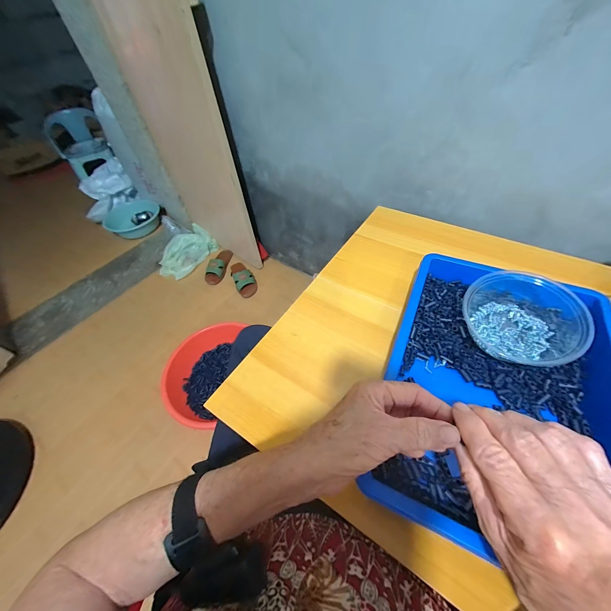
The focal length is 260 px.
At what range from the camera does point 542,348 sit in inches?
14.09

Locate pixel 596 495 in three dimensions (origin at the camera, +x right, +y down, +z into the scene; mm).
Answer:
(170, 111, 154)

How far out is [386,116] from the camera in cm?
57.7

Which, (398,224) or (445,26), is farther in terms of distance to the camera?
(398,224)

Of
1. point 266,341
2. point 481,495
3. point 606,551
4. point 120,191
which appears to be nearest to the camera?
point 606,551

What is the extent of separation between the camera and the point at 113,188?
1.483m

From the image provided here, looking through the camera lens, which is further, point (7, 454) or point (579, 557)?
point (7, 454)

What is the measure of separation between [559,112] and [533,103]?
0.137 feet

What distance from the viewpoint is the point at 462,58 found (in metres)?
0.457

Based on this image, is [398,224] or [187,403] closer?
[398,224]

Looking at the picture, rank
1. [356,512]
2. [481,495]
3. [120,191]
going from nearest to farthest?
[481,495]
[356,512]
[120,191]

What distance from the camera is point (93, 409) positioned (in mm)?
930

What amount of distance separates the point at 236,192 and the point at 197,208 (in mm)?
438

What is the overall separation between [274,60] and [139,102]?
627 millimetres

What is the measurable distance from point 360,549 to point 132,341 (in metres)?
1.050

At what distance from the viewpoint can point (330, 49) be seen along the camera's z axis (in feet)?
1.833

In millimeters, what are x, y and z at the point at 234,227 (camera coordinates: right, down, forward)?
(-311, -338, 1152)

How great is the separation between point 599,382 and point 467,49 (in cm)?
54.8

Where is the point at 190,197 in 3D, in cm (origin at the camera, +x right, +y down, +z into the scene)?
(-54.7, -51.5, 125.5)

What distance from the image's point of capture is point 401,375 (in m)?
0.368

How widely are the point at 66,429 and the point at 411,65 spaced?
139.1 cm

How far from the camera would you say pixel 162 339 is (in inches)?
41.44

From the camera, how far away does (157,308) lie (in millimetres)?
1094
